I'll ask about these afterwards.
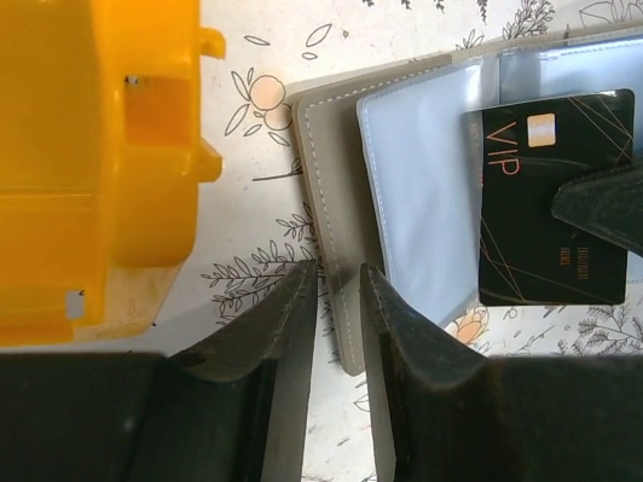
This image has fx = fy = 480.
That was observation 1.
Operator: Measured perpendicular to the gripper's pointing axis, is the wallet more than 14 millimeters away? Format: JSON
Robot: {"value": true}
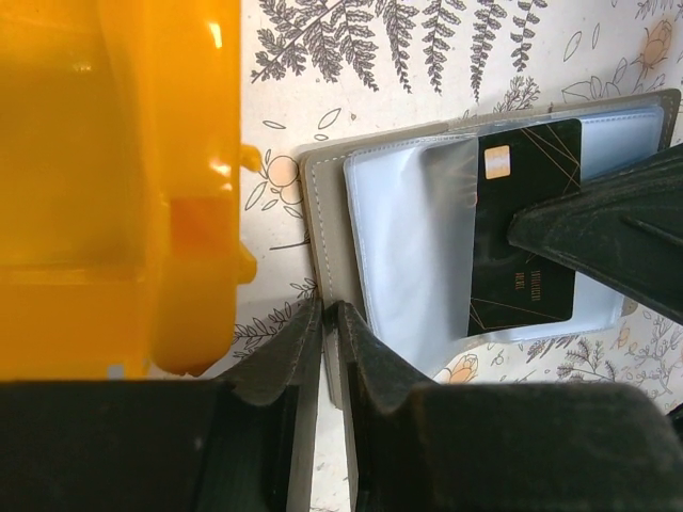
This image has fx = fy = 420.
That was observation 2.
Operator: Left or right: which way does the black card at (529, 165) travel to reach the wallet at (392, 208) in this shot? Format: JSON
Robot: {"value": "left"}
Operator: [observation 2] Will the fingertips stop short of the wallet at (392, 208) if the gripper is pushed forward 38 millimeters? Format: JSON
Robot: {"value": false}
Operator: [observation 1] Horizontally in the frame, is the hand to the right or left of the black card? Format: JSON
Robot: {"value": "left"}
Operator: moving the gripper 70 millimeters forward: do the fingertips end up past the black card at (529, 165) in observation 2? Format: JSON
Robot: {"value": true}
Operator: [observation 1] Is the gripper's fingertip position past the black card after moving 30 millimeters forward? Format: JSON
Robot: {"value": false}
